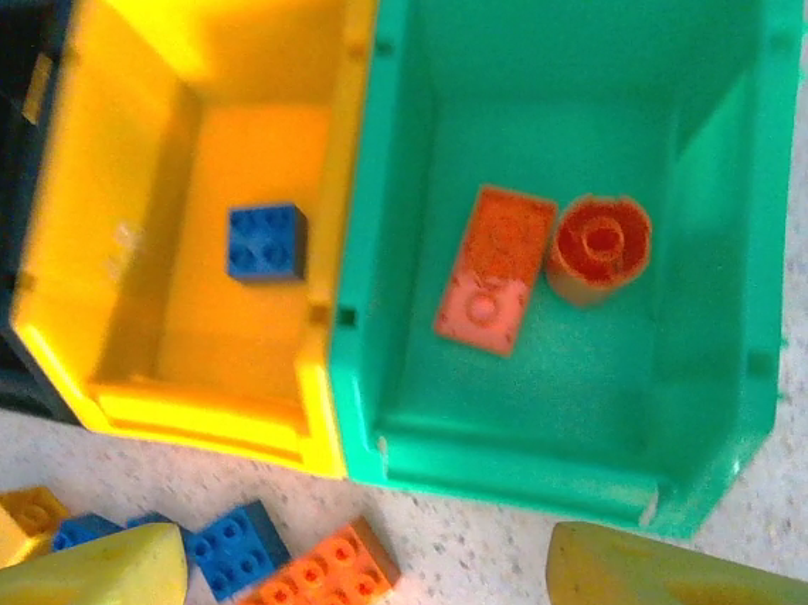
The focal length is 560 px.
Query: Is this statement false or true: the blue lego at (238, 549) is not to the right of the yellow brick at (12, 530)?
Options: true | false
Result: false
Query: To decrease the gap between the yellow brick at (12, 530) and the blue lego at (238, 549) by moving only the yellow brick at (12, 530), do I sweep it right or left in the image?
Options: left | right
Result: right
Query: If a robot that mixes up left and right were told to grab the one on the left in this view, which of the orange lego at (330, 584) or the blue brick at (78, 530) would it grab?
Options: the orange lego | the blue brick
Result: the orange lego
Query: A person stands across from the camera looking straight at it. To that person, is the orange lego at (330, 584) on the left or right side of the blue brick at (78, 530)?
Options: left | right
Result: left
